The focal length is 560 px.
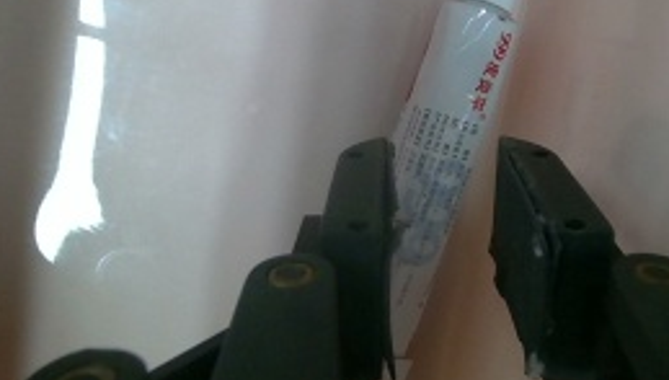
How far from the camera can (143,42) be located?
0.148m

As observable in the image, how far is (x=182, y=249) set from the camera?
0.162 meters

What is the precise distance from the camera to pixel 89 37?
146mm

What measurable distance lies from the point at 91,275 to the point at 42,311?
0.051 ft

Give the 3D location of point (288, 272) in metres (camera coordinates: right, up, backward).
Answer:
(-0.006, -0.010, -0.074)

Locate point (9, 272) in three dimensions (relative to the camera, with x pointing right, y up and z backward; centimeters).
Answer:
(-8.4, -2.1, -15.6)

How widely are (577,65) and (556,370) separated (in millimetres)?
89

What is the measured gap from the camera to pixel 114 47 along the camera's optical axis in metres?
0.147

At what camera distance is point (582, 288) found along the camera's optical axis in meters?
0.072

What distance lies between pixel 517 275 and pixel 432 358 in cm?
10.4

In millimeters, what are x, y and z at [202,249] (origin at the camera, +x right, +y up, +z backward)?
(-36, -16, -163)

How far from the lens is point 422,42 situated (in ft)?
0.522

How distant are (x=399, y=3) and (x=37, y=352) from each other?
0.138 meters

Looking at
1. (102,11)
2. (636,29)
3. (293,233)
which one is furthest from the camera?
(293,233)

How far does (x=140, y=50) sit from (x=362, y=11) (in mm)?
60

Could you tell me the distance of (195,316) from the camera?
16.7 centimetres

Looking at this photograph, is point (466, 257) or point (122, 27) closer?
point (122, 27)

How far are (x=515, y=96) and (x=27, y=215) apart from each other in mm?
138

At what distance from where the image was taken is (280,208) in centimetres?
16.4

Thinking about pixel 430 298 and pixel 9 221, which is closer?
pixel 9 221

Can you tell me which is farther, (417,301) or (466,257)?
(466,257)

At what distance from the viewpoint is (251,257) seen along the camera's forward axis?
16.6cm

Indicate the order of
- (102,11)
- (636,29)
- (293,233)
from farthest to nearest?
(293,233) → (102,11) → (636,29)
